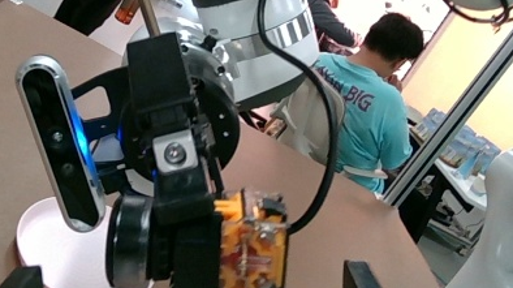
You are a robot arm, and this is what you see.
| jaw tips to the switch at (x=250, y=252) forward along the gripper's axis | 13.3 cm |
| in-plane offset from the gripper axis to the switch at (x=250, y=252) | right: 2.3 cm / down: 5.2 cm |
